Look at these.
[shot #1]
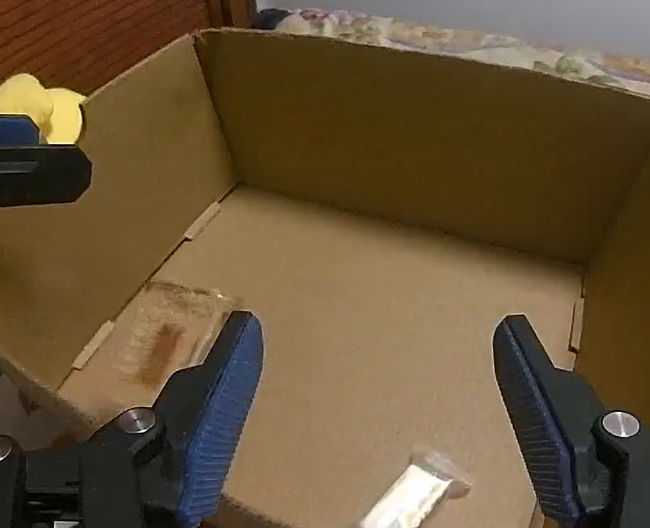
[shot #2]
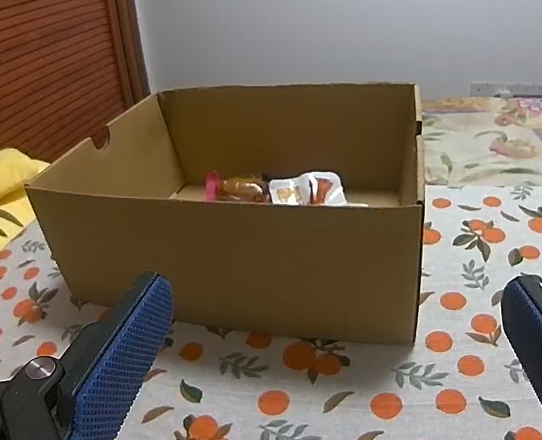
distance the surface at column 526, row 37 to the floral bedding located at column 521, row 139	1.08 m
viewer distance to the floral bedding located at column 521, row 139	1.13 m
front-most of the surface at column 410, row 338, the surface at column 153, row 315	the surface at column 153, row 315
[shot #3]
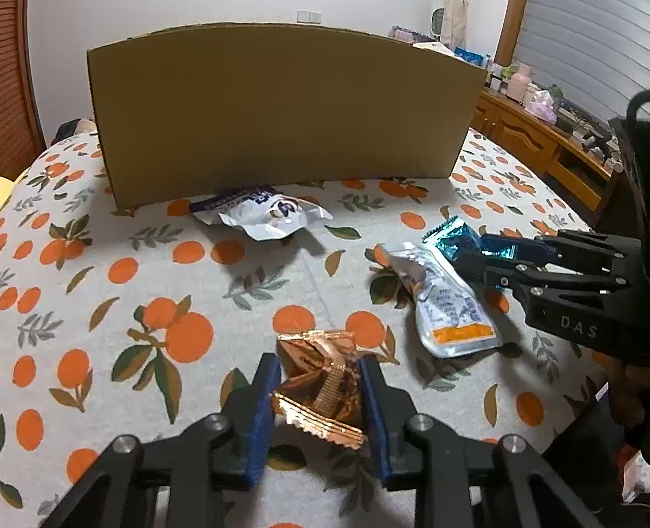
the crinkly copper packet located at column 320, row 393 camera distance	0.11 m
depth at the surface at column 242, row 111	0.18 m
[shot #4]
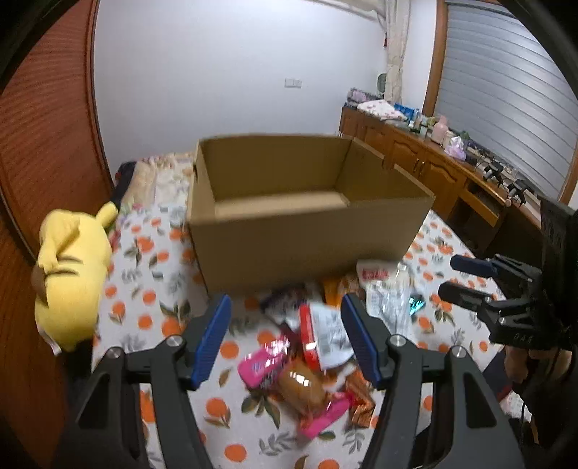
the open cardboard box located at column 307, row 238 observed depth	0.22 m
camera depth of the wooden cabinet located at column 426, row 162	1.29 m
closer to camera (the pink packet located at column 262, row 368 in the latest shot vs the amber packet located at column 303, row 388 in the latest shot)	the amber packet
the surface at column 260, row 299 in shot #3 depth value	0.16 m
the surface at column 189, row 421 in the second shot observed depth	0.28 m
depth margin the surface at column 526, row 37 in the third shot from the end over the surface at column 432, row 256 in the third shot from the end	1.41 m
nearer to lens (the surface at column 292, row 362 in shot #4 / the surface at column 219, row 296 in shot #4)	the surface at column 219, row 296 in shot #4
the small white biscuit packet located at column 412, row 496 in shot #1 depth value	0.22 m
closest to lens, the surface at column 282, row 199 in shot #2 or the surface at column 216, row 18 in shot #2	the surface at column 282, row 199 in shot #2
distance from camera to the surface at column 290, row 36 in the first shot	0.29 m
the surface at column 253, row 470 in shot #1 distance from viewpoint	0.23 m
